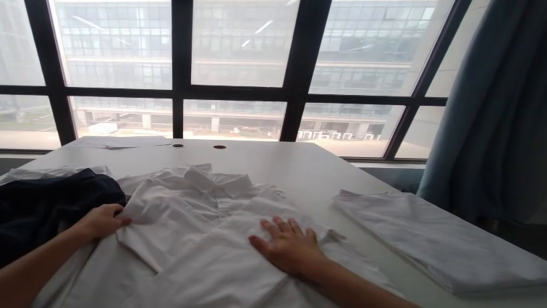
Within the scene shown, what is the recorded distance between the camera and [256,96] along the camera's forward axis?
1.631 metres

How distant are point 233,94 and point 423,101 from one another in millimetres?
1393

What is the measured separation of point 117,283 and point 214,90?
145.4 centimetres

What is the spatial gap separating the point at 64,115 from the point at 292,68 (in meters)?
1.641

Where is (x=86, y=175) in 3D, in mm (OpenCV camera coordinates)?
(-495, 81, 512)

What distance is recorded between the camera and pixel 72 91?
1167 mm

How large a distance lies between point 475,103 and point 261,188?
186.8 cm

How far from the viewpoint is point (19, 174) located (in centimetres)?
48.7

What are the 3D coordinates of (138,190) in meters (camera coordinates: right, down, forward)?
(-0.328, 0.124, 0.508)

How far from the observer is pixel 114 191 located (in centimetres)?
48.5

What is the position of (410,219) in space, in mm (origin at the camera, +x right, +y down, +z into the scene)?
(291, 196, 659)

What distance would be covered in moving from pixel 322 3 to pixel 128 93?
141.6 cm

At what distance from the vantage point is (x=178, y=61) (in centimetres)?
132.6

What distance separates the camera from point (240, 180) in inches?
26.35

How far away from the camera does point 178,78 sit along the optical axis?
4.496ft

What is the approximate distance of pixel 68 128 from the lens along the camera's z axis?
1347 mm

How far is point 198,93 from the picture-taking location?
1.465 meters

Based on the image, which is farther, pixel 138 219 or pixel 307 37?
pixel 307 37

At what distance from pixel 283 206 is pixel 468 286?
1.018 feet
